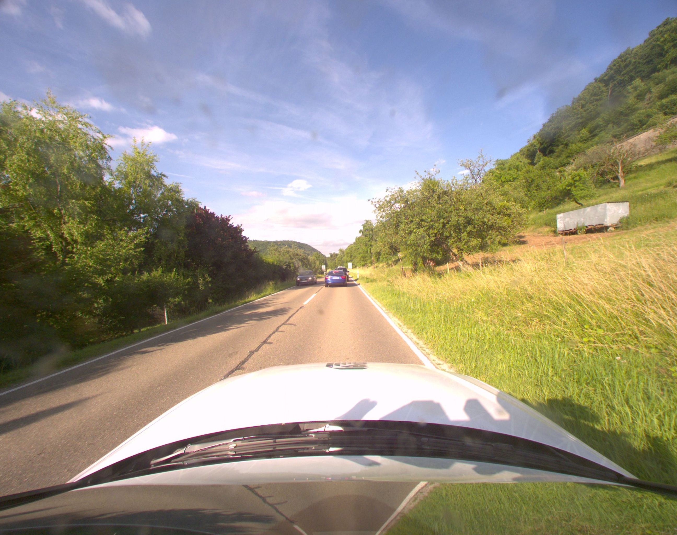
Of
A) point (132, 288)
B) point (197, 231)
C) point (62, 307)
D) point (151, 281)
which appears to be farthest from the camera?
point (197, 231)

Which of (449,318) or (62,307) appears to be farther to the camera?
(62,307)

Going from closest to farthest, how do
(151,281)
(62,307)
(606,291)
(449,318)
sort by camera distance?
(606,291) → (449,318) → (62,307) → (151,281)

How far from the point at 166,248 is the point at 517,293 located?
17.4 m

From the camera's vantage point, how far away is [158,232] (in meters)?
14.8

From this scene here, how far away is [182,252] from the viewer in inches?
606

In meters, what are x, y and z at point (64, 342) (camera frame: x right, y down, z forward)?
(-7.57, 2.04, 6.87)

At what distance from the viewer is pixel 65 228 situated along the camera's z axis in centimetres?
1017

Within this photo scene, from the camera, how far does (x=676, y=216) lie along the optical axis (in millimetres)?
19477

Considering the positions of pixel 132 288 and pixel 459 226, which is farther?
pixel 459 226

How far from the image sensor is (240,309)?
10.3 metres

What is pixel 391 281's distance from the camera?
667 inches

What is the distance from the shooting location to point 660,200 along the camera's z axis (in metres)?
23.0

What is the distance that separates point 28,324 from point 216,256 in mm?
12096

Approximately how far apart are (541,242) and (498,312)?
2654cm

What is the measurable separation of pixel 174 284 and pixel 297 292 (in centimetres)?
716

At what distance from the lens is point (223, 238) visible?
18288mm

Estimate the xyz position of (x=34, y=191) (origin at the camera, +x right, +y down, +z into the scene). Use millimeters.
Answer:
(-11462, -2730, 9401)

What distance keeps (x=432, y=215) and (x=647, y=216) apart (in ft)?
70.7

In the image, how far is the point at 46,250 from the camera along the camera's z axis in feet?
19.8

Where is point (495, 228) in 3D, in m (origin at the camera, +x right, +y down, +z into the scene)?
(9.21, -2.24, 15.31)

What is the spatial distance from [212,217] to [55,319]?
11621 millimetres

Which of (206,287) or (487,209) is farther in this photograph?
(206,287)
